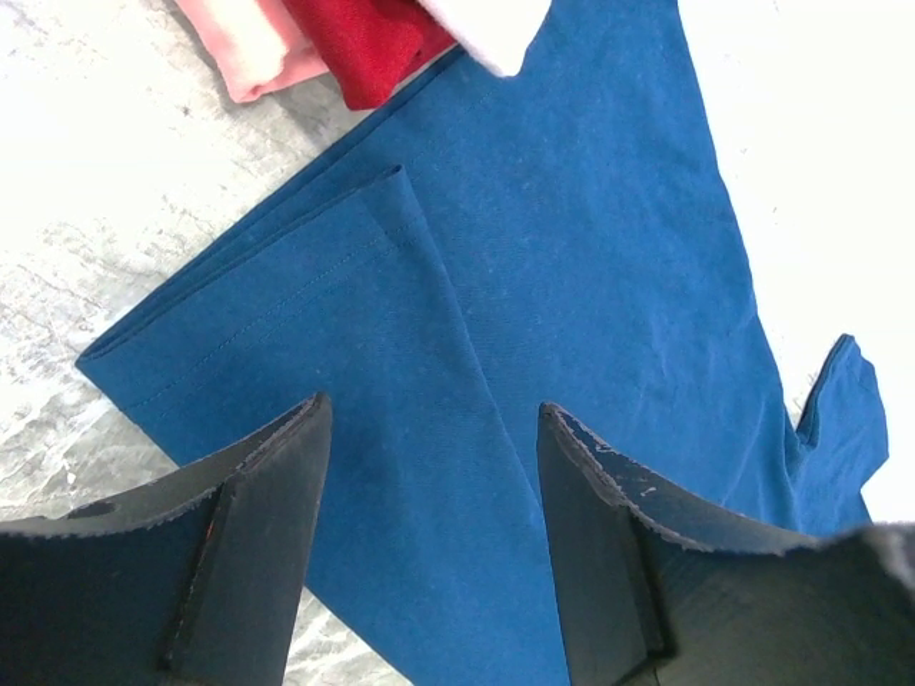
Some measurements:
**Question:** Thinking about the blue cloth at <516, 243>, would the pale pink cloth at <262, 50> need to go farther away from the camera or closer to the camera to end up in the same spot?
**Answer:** Farther.

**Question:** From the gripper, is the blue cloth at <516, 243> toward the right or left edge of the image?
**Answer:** Right.

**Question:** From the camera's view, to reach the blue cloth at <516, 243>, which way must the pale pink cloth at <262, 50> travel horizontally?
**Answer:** Right.

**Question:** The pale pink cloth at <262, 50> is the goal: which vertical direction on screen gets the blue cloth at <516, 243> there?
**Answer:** Up.

